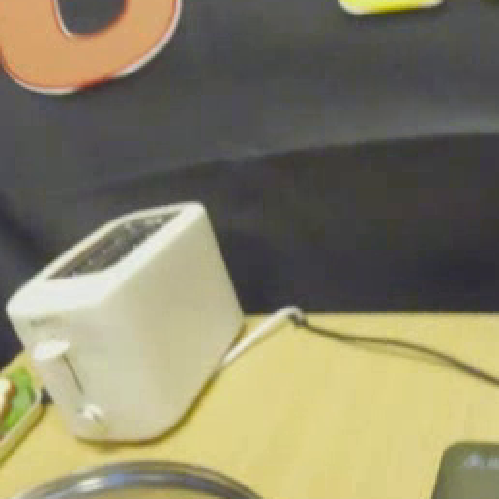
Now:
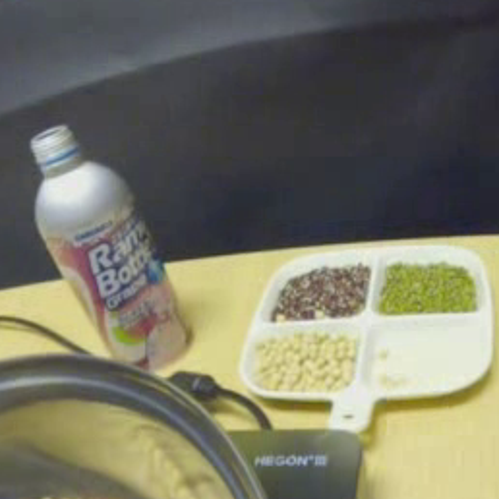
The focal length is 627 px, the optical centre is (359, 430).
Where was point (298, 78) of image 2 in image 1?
out of view
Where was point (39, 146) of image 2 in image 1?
out of view
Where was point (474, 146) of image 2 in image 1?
out of view
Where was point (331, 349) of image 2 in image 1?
out of view
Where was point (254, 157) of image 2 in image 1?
out of view
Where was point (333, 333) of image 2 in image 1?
out of view
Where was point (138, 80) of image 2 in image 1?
out of view
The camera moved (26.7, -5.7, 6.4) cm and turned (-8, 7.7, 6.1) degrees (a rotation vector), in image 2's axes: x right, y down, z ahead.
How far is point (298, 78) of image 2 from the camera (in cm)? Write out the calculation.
Match in image 1: out of view, so can't triangulate
Estimated depth ≈ 46.5 cm
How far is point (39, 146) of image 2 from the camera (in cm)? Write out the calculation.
Match in image 1: out of view, so can't triangulate
Estimated depth ≈ 29.4 cm
